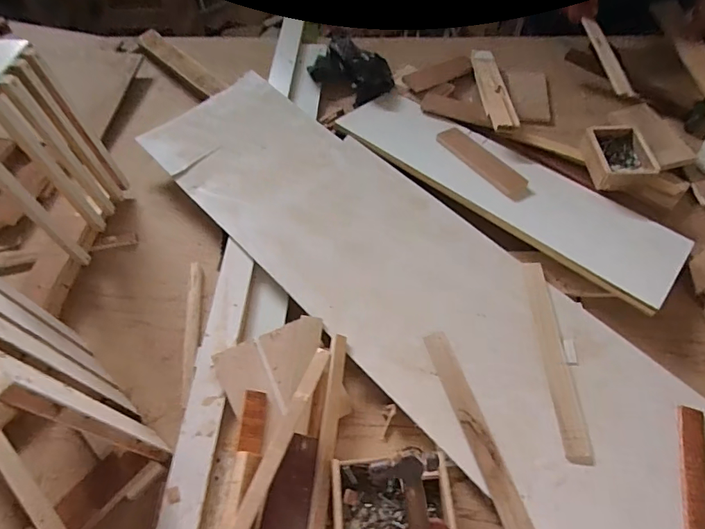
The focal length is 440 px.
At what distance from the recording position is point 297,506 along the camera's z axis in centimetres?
55.5

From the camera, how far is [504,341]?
669mm

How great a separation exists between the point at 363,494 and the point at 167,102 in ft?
3.045

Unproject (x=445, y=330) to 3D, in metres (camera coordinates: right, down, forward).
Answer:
(0.141, 0.101, 0.677)

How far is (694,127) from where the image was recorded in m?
0.912

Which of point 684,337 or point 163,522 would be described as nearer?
point 163,522

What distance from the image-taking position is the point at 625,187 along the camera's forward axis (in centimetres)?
80.1

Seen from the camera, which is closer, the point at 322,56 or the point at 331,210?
the point at 331,210

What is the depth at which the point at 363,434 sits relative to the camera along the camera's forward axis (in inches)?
24.91

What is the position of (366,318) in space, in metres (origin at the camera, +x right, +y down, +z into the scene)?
(0.021, 0.084, 0.693)

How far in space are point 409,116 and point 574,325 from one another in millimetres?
521

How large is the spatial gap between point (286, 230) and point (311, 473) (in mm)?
396

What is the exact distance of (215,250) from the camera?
80.7cm

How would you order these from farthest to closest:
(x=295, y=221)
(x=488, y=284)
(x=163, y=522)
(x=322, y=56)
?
(x=322, y=56) > (x=295, y=221) > (x=488, y=284) > (x=163, y=522)

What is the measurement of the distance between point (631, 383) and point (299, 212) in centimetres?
58.2

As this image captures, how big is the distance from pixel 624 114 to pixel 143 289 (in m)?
0.981

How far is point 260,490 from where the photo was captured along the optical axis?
1.737 ft

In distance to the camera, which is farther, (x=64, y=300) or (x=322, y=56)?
(x=322, y=56)

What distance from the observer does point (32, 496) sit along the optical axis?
0.558 m

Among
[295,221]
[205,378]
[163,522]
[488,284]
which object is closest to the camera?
[163,522]

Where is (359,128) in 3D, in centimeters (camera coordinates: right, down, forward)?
(1.3, -27.6, 90.2)

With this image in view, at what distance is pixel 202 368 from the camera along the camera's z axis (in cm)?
64.8

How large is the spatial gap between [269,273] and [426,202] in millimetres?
296
